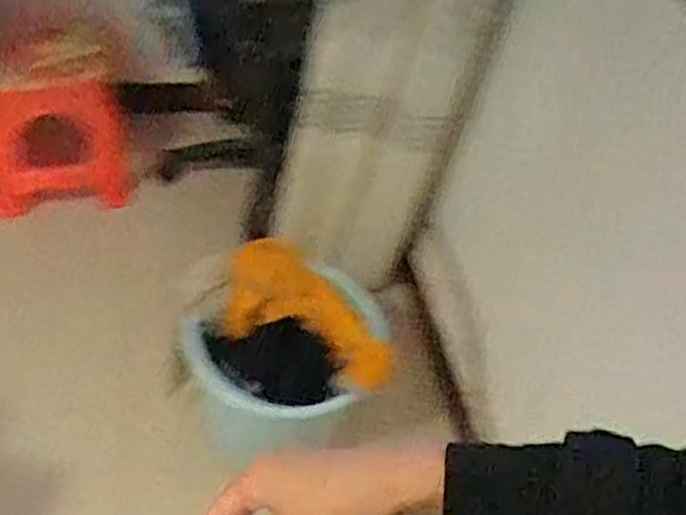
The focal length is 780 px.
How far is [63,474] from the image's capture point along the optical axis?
1316mm

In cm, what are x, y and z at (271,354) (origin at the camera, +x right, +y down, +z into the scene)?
(-11.8, 16.0, 128.2)

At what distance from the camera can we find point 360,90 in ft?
4.344

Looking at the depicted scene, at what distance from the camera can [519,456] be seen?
0.435 m

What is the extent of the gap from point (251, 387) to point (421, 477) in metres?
0.800

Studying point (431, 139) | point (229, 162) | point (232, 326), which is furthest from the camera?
point (229, 162)

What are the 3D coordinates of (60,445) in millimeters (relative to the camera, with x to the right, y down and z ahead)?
(-487, 324, 1309)

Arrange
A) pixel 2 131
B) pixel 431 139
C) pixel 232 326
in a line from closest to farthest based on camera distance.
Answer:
pixel 232 326
pixel 431 139
pixel 2 131

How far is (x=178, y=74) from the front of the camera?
1.574m

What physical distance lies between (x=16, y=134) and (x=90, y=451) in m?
0.697

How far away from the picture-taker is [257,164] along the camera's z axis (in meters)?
1.818

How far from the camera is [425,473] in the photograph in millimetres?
420

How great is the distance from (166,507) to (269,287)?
1.426ft

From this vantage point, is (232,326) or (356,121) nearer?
(232,326)

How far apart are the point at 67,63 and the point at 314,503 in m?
1.275

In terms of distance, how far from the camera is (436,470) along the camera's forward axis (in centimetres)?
42.2

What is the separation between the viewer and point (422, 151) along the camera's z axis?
148.5 centimetres

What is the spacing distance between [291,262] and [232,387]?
9.26 inches

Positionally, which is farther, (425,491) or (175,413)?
(175,413)

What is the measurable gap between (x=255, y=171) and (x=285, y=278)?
63.0 centimetres

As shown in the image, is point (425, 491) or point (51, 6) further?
point (51, 6)

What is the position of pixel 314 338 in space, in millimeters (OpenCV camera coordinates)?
(-48, 129, 1254)

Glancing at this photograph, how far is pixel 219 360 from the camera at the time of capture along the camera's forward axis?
4.169ft
